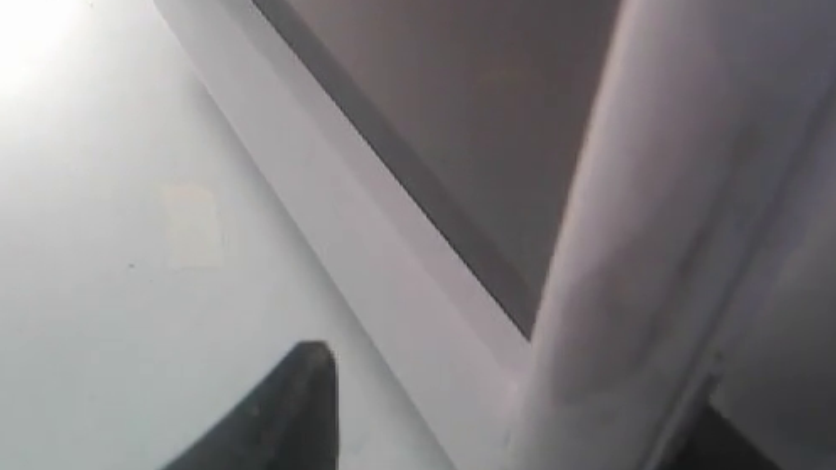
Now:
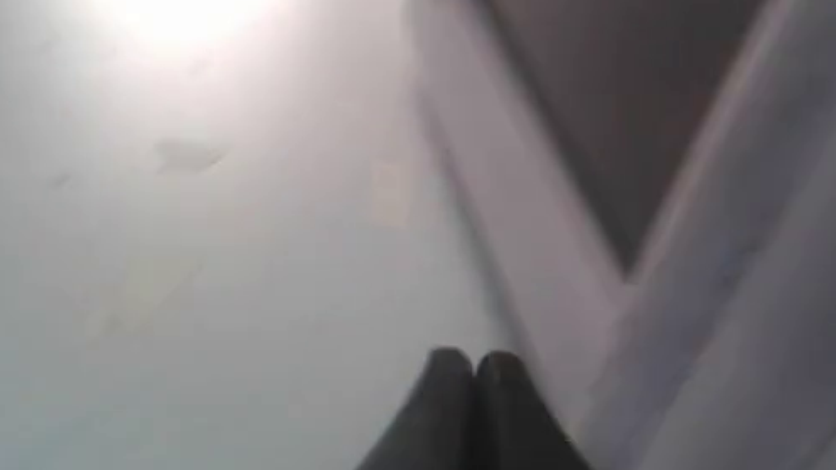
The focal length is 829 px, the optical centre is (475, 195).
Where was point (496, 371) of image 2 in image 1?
on the gripper
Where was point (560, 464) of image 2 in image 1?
on the gripper
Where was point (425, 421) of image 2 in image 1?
on the gripper
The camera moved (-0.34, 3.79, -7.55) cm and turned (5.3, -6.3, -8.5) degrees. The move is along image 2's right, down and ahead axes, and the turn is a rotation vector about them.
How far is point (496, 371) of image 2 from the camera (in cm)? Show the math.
Same point in image 1: it moves with the camera, so can't triangulate
Depth ≈ 10.8 cm
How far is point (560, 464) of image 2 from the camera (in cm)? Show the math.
Same point in image 1: it moves with the camera, so can't triangulate
Depth ≈ 8.6 cm
